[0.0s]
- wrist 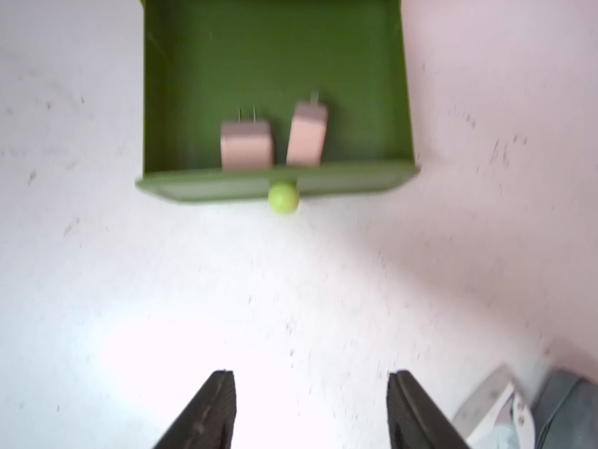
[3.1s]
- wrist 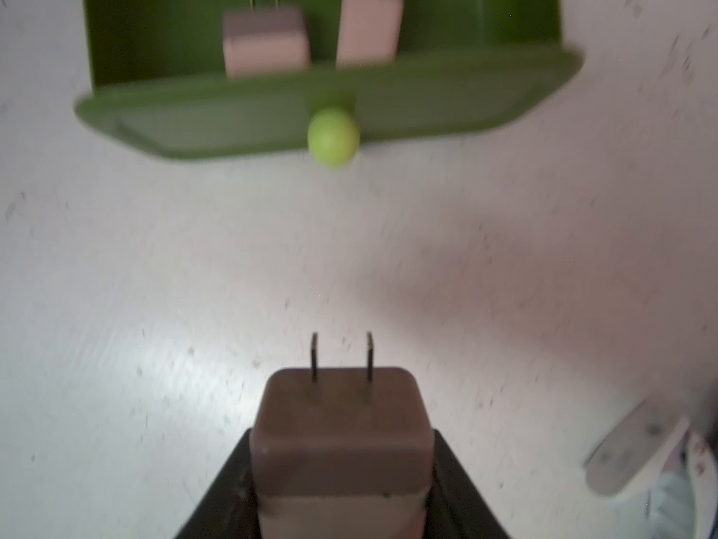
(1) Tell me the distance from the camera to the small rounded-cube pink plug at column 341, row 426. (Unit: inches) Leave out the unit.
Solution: 2.7
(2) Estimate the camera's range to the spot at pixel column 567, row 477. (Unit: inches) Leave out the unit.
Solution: 7.4
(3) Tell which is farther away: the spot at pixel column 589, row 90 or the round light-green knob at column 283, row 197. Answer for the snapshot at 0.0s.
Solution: spot at pixel column 589, row 90
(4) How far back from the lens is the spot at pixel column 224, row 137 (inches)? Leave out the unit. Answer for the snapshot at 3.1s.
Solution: 5.9
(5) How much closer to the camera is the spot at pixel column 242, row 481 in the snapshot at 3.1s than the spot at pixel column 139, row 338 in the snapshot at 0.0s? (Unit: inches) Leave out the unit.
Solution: 6.6
